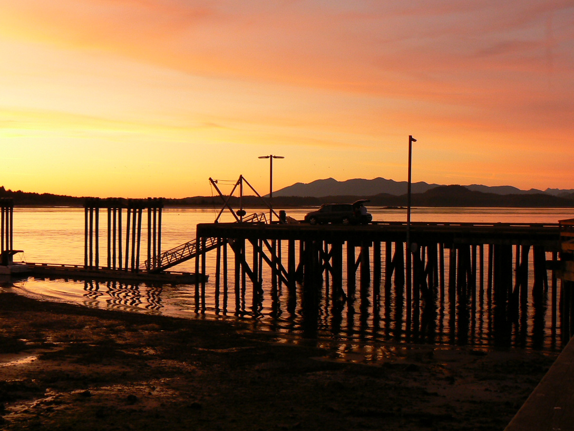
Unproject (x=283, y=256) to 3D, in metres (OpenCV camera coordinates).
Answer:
(-0.32, 4.55, 67.25)

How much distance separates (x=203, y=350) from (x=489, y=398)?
920 cm

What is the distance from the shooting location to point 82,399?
42.5 ft

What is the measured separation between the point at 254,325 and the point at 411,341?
6.75 m

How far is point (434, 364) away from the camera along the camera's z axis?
16.4m

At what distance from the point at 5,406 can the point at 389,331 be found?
17.1 meters

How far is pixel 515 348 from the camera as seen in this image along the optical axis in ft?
73.7

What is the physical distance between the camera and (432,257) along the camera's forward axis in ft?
108

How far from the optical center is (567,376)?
9.19 feet

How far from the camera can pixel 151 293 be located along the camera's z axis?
3833 centimetres

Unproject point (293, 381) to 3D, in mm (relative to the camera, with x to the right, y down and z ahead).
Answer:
(170, 3953, 14512)

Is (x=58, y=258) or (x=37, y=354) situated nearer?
(x=37, y=354)

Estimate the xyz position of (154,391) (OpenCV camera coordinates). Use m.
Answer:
(-2.96, 3.94, 13.81)

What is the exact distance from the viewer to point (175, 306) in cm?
3320

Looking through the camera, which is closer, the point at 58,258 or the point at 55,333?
the point at 55,333

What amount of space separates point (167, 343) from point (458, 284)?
56.7ft

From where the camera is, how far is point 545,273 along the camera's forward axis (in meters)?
32.3

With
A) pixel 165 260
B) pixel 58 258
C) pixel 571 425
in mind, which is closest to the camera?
pixel 571 425

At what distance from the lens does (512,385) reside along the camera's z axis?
1396cm

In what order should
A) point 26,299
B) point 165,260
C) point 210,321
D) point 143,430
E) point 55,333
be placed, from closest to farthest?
point 143,430 < point 55,333 < point 210,321 < point 26,299 < point 165,260

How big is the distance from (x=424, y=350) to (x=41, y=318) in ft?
50.0

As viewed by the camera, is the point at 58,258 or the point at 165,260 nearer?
the point at 165,260

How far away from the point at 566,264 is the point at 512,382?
456 inches
